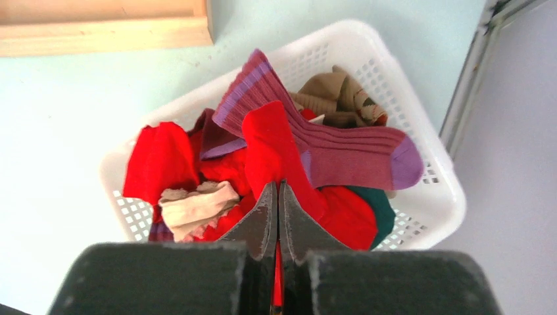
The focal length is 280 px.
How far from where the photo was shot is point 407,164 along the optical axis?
0.330 metres

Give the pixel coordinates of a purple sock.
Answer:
[342,154]

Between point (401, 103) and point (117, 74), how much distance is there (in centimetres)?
37.6

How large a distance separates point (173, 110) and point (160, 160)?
6.1cm

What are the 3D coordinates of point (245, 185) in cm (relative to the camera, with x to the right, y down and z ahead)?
(-3.2, 2.7, 27.9)

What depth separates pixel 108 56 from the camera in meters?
0.396

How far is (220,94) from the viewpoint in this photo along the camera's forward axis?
302 millimetres

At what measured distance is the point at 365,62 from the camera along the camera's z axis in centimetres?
33.1

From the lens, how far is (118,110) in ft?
1.289

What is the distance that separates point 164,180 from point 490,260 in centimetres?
37.7

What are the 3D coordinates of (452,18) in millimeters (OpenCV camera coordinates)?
(270, -215, 431)

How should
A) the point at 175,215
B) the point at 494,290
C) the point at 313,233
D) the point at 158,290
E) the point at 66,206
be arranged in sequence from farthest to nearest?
the point at 66,206, the point at 494,290, the point at 175,215, the point at 313,233, the point at 158,290

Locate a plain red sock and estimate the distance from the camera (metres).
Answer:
(273, 141), 0.157 metres

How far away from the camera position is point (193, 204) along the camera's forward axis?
0.882 ft

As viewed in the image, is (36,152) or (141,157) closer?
(141,157)

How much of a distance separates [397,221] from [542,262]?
0.137 m

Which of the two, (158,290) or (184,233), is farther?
(184,233)

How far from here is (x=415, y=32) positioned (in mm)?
426

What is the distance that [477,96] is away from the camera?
0.453 meters

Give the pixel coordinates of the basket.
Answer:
[434,196]
